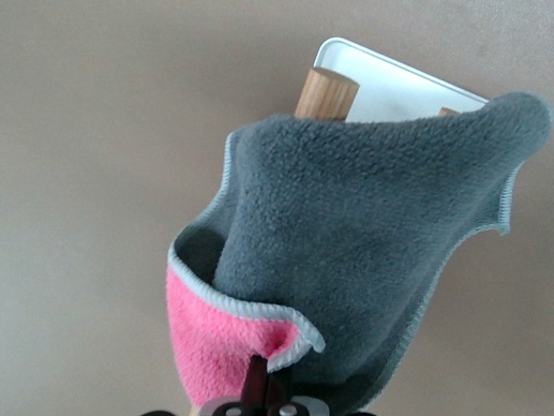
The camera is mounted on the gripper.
quick q: pixel (204, 328) under 90 millimetres from the cam? Write 1 for yes and 0 for no.
Answer: 0
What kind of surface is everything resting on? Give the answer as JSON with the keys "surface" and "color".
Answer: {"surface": "plain, flat surface", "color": "brownish grey"}
In this photo, does pixel (344, 299) lie less than 290 millimetres from the point the shot was taken from? Write 1 for yes and 0 for no.
Answer: 1
In this picture, how far from the camera is the cloth at pixel (369, 250), in millimetres? A rough figure will do.
Answer: 137 millimetres
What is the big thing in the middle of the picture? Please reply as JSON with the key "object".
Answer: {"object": "cloth"}
How much distance lies between the cloth at pixel (369, 250) and pixel (266, 234), point to point, in millimetres? A rough figure will do.
Answer: 35 millimetres
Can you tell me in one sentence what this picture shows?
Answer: A fuzzy grey and pink cloth is draped over a white tray-like item and some wooden pieces, with the tips of a dark gripper at the bottom edge.
